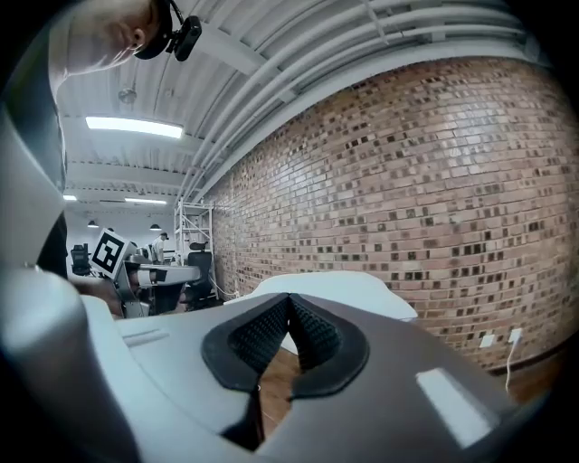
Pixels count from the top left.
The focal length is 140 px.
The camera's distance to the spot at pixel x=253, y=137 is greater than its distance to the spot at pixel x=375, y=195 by 35 in.
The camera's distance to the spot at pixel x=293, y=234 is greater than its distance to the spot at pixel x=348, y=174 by 12 in.
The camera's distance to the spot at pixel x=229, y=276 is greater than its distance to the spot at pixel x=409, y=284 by 56 in.
